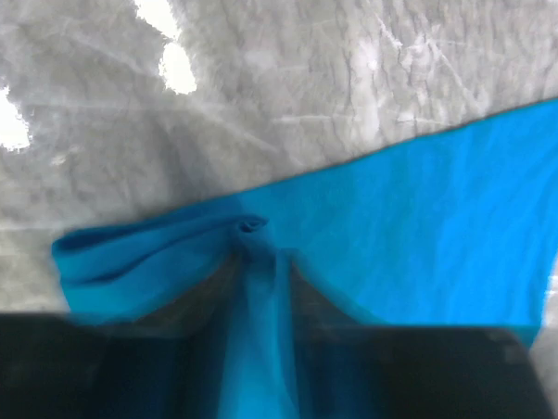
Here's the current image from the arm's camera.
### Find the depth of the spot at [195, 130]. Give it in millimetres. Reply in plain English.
Seen from the camera, the spot at [195, 130] lies at a depth of 158 mm.

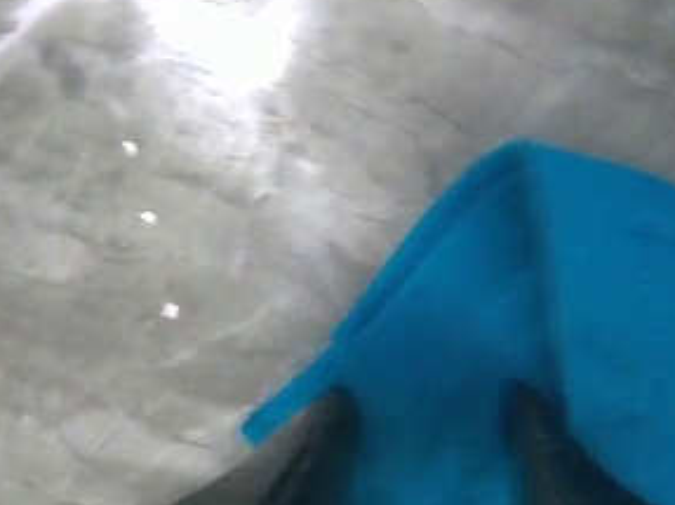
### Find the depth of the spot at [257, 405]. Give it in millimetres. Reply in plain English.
Seen from the camera, the spot at [257, 405] lies at a depth of 154 mm.

